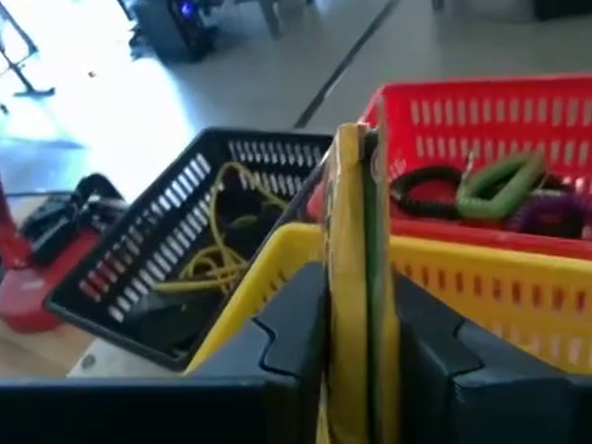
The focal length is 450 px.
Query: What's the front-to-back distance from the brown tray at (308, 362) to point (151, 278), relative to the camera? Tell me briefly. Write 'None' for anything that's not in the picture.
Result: None
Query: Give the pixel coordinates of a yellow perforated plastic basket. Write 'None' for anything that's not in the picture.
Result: (535, 303)
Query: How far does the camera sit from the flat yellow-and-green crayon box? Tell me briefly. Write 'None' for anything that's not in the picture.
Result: The flat yellow-and-green crayon box sits 0.09 m from the camera.
